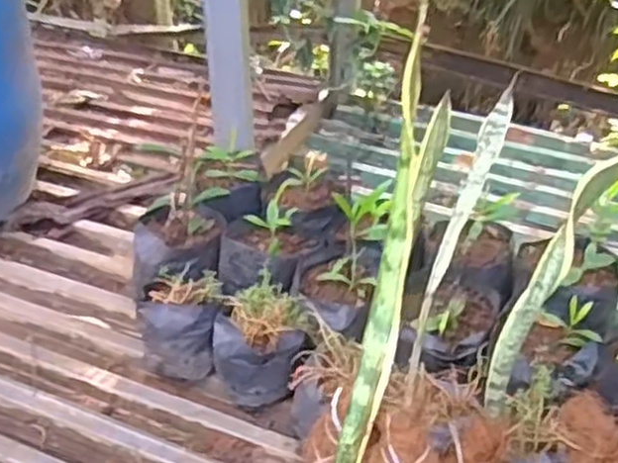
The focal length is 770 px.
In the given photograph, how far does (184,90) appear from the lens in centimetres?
205.5

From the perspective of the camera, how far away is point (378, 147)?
173.0 centimetres

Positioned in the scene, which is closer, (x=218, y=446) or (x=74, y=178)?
(x=218, y=446)

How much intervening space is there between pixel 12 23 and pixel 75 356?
2.067 ft

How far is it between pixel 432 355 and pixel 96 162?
0.982 m

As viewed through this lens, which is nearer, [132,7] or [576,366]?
[576,366]

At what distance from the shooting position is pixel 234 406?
3.792 ft

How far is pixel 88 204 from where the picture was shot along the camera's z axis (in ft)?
5.117

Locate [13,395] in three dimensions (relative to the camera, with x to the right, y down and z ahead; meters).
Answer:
(-0.427, 0.237, 1.141)

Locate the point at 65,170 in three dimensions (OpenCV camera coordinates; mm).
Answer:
(-527, -132, 1706)

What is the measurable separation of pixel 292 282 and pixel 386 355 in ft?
2.115

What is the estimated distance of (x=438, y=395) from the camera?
38.90 inches

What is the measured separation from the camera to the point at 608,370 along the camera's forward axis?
3.270ft

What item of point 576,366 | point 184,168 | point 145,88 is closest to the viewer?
point 576,366

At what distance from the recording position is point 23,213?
59.76 inches

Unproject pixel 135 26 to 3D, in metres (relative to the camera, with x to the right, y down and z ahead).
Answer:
(-0.524, -0.621, 2.366)

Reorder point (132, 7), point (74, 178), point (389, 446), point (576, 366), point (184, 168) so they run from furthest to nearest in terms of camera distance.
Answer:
point (132, 7), point (74, 178), point (184, 168), point (576, 366), point (389, 446)

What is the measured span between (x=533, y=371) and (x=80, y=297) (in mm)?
770

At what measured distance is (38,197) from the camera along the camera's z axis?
61.46 inches

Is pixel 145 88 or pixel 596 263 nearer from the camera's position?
pixel 596 263

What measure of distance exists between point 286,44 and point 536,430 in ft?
4.098

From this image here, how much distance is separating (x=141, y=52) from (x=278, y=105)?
19.02 inches

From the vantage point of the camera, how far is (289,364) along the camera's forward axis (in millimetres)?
1085
